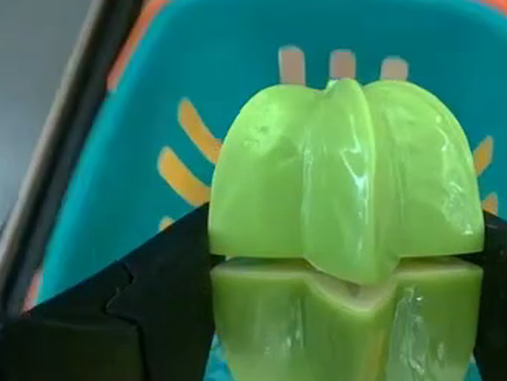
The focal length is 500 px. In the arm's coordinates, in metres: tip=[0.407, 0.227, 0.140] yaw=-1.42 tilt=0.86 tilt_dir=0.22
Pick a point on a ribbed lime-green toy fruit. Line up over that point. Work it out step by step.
Ribbed lime-green toy fruit: pixel (346, 225)
Going straight down, the gripper lands at: (339, 223)
Gap right in the picture ≈ 0.002 m
Gap up in the picture ≈ -0.009 m
Picture right, in the arm's axes = (cos(yaw), sin(yaw)) = (cos(-1.42), sin(-1.42)) = (0.150, -0.989)
Picture up, in the arm's axes = (-sin(yaw), cos(yaw)) = (0.989, 0.150)
Move = gap right · picture right + gap up · picture up = 0.002 · (0.150, -0.989) + (-0.009) · (0.989, 0.150) = (-0.009, -0.003) m
Target = tip + move = (0.407, 0.227) + (-0.009, -0.003) = (0.398, 0.224) m
Distance to move = √((-0.009)² + (-0.003)²) = 0.009 m
Lined up to begin with (within 0.02 m)? 0.009 < 0.02, so yes
